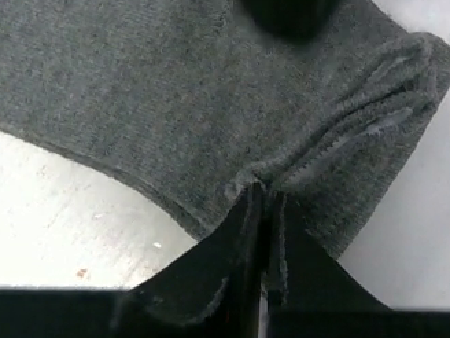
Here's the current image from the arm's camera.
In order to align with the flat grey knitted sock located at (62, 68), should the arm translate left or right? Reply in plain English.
Left, that's it.

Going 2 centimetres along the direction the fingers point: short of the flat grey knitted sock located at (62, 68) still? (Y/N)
Y.

